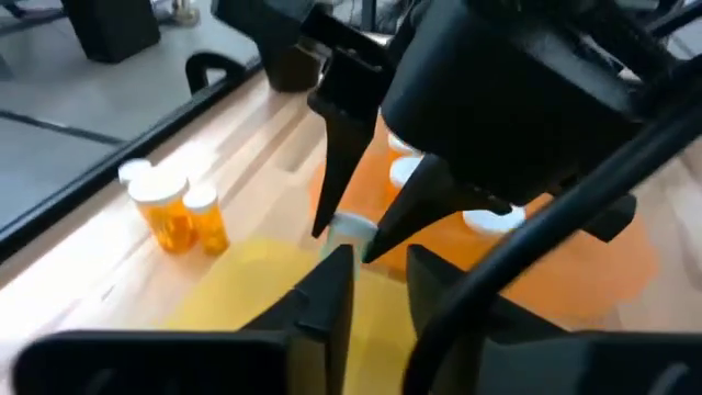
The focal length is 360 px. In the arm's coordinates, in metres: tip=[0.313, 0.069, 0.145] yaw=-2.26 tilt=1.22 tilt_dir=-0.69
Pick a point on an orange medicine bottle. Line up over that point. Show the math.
Orange medicine bottle: pixel (201, 199)
Where the gripper would land: below the picture
Error right in the picture: about -0.133 m
Error up in the picture: about 0.149 m
Picture right, in the arm's axes = (cos(yaw), sin(yaw)) = (cos(-2.26), sin(-2.26)) = (-0.636, -0.772)
Picture up, in the arm's axes = (-sin(yaw), cos(yaw)) = (0.772, -0.636)
Move = error right * picture right + error up * picture up = -0.133 * (-0.636, -0.772) + 0.149 * (0.772, -0.636) = (0.200, 0.008) m
Goal = tip + move = (0.313, 0.069) + (0.200, 0.008) = (0.513, 0.077) m
Distance to move = sqrt(0.200^2 + 0.008^2) = 0.200 m
Lined up before the move (within 0.02 m)? 0.200 >= 0.02, so no
